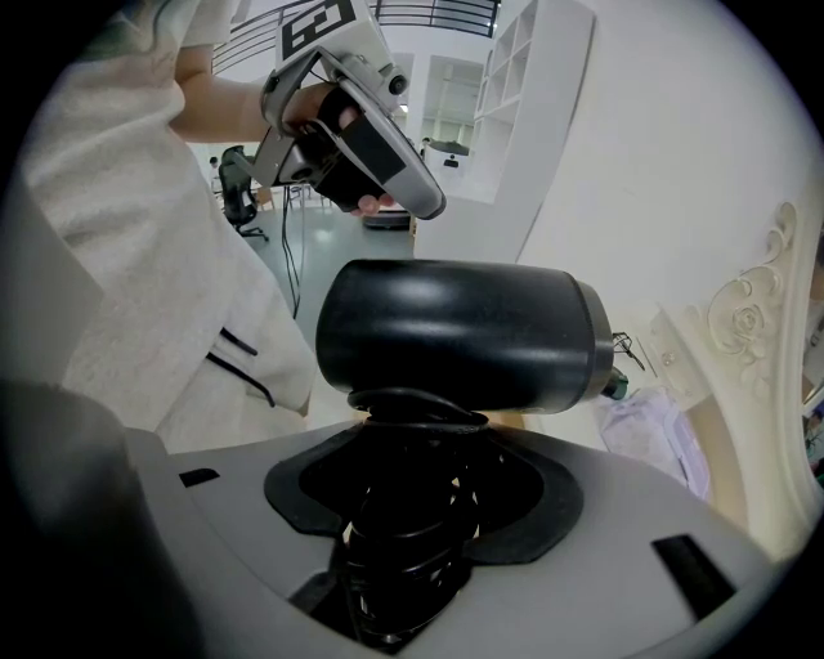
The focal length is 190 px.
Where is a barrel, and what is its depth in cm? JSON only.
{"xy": [456, 335], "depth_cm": 7.6}
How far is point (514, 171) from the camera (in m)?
0.702
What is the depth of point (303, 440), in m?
0.069
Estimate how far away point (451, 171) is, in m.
1.872
